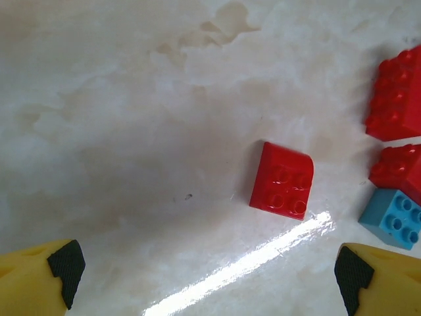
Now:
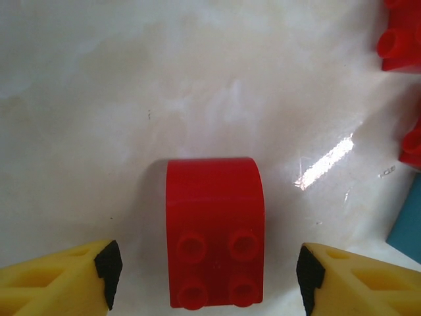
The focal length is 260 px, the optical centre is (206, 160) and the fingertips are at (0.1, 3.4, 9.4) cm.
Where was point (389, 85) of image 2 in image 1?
[368, 141]
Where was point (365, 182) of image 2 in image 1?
[351, 185]
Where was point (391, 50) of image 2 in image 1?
[371, 123]
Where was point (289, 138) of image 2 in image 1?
[321, 151]
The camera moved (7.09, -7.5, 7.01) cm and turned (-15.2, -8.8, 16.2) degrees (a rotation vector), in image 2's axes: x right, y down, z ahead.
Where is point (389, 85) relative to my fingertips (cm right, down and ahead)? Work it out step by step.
Same point in image 1: (368, 141)
Lens distortion: small
Corrected for the turn = (368, 141) rotated by (15.2, 8.8, -16.2) degrees = (422, 0)
Parallax in y = 0 - 85 = -85 px
Pixels from centre = 0 - 160 = -160 px
Depth = (focal length × move down - pixels from centre × move ahead) / parallax = (260 × (-7.5) - (-160) × 7.01) / (-85) = (-1950 - (-1121.6)) / (-85) = -828.4 / (-85) = 9.7 cm
Right of the camera = (x - centre x) × depth / focal length = (389 - 206) × 9.7 / 260 = 6.8 cm
Down from the camera = (y - centre y) × depth / focal length = (85 - 160) × 9.7 / 260 = -2.8 cm
From the fingertips = (right, down, depth) - fingertips = (6.8, -2.8, 9.7) - (0.1, 3.4, 9.4) = (6.7, -6.2, 0.3) cm
Between the fingers? no
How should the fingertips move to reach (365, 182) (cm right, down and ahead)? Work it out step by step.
Same point in image 1: (351, 185)
Lens distortion: small
Corrected for the turn = (351, 185) rotated by (15.2, 8.8, -16.2) degrees = (406, 61)
Parallax in y = 61 - 182 = -121 px
Pixels from centre = 61 - 160 = -99 px
Depth = (focal length × move down - pixels from centre × move ahead) / parallax = (260 × (-7.5) - (-99) × 7.01) / (-121) = (-1950 - (-693.99)) / (-121) = -1256.01 / (-121) = 10.4 cm
Right of the camera = (x - centre x) × depth / focal length = (365 - 206) × 10.4 / 260 = 6.4 cm
Down from the camera = (y - centre y) × depth / focal length = (182 - 160) × 10.4 / 260 = 0.9 cm
From the fingertips = (right, down, depth) - fingertips = (6.4, 0.9, 10.4) - (0.1, 3.4, 9.4) = (6.3, -2.5, 1.0) cm
Between the fingers? no
